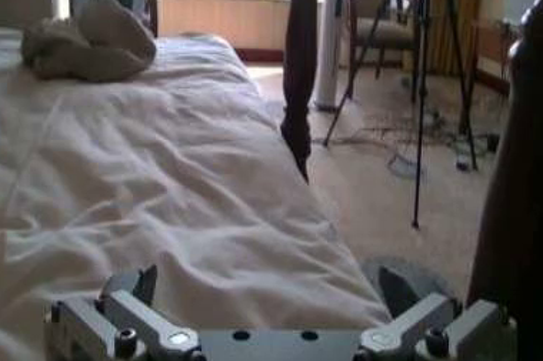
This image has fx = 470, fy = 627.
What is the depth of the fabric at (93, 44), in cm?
116.7
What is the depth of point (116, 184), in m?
0.640
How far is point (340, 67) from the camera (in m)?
3.884
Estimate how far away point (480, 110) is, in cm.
364.4
